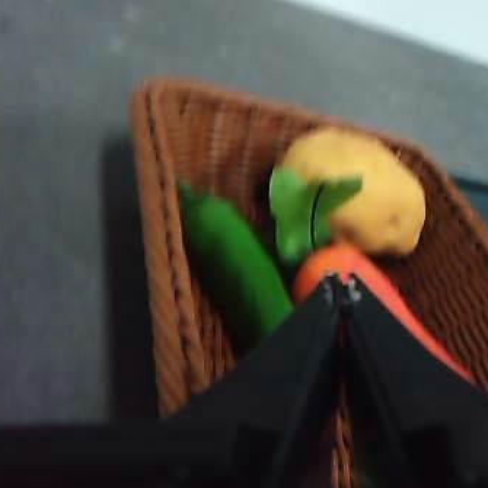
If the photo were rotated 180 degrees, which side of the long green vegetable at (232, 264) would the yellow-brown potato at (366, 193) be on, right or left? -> Left
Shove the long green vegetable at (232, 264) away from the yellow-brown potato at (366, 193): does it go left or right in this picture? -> Left
